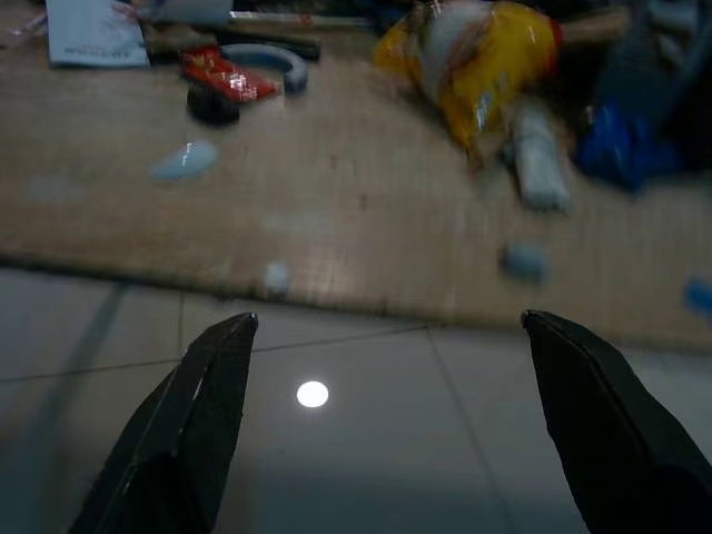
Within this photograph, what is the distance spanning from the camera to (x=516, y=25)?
0.257m

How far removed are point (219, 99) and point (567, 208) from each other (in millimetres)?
195

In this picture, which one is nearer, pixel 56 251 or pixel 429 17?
pixel 56 251

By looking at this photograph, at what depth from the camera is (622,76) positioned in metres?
0.278

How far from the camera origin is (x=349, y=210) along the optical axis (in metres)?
0.197

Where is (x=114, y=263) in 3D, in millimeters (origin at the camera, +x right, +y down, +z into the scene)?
(-84, 0, 158)

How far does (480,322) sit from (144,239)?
0.124 meters

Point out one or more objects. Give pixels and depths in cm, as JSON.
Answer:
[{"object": "small tube", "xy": [535, 155], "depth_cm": 23.8}, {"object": "red wrapper", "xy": [229, 77], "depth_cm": 29.0}, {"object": "yellow snack bag", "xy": [477, 68], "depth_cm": 26.2}]

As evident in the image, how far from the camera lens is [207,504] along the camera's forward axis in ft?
0.246

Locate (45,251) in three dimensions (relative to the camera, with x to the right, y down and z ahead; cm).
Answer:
(-10.7, -0.4, 15.7)

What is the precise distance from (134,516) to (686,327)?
0.181 metres

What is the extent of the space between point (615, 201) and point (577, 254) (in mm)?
57

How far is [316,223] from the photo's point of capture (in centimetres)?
18.8

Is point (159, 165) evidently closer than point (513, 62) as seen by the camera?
Yes

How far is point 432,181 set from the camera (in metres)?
0.223

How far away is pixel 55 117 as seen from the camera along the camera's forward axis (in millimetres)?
227

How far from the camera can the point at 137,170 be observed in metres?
0.200

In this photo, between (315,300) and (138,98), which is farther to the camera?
(138,98)
